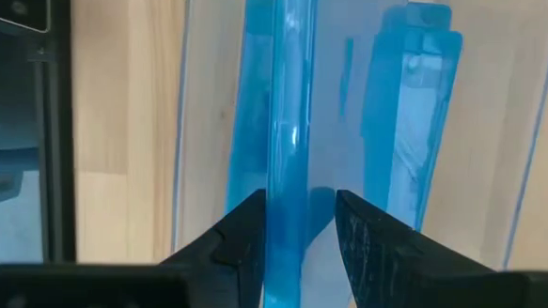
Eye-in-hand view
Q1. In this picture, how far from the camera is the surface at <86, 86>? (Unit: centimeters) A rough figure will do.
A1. 24 centimetres

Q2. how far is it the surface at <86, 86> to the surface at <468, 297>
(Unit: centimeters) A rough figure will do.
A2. 28 centimetres

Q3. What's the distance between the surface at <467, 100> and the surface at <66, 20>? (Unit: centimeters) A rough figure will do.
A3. 31 centimetres

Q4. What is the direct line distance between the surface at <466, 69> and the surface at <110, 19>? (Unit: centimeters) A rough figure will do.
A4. 27 centimetres

